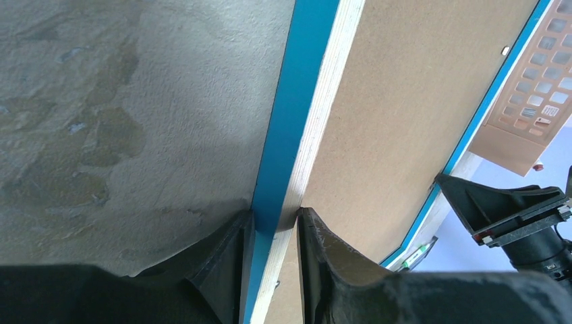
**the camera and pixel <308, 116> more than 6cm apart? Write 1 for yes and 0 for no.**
1

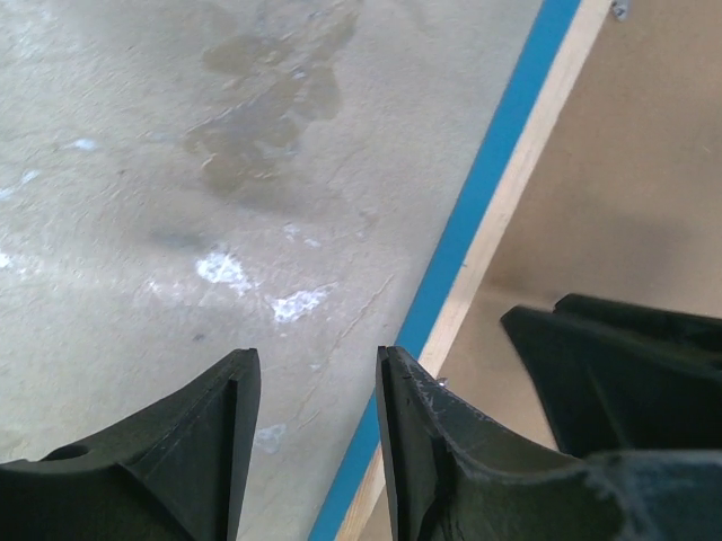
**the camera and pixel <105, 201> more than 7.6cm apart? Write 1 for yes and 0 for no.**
1

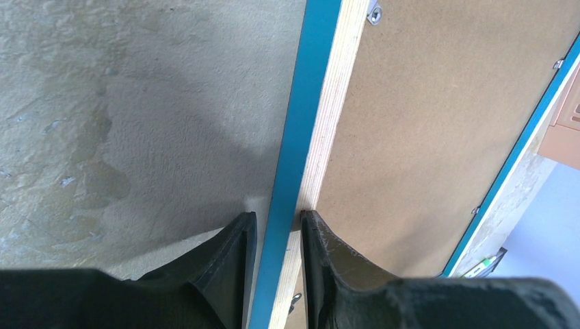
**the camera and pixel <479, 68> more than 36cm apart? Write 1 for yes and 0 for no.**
0

